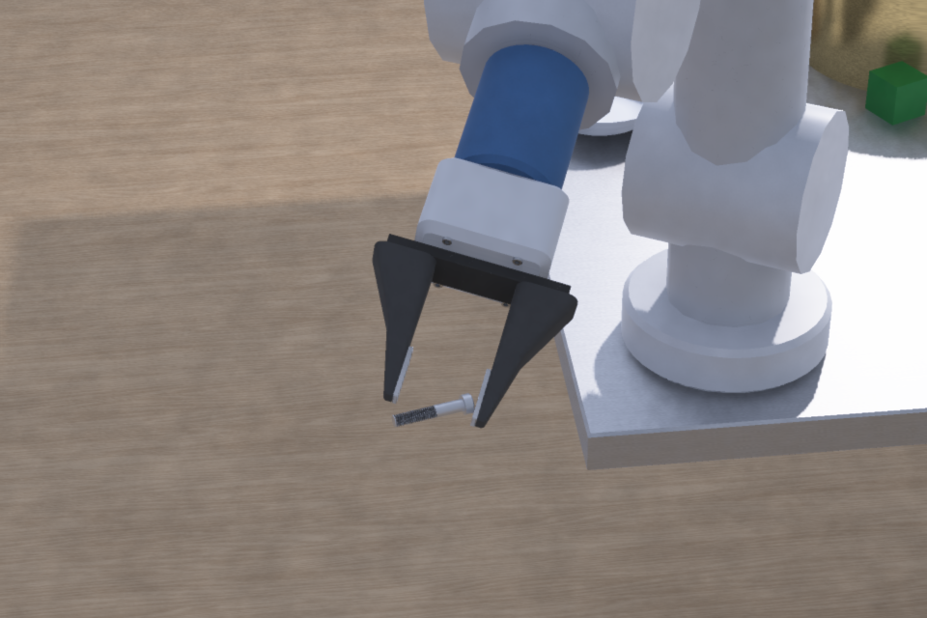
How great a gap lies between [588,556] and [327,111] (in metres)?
1.139

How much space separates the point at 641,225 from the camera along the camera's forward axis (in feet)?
4.015

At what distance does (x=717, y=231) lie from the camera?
119.6 cm

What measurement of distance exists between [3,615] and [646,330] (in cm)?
111.7

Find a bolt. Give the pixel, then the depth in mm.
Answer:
(435, 410), 853 mm

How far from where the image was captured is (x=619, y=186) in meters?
1.466

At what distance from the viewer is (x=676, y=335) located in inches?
48.78

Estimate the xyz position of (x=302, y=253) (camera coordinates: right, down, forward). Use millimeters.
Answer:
(-230, -79, 2723)

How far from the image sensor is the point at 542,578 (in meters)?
2.149

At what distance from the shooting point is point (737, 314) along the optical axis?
4.068ft

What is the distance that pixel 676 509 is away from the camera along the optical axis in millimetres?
2245

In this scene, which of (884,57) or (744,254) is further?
(884,57)

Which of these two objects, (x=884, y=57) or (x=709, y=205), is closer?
(x=709, y=205)

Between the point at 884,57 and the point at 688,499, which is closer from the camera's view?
the point at 884,57

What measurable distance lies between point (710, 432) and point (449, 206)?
0.389 m

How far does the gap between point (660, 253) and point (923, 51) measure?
1.228ft

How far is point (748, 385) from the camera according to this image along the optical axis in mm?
1237

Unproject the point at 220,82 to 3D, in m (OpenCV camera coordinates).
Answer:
(-0.403, -0.376, 3.166)
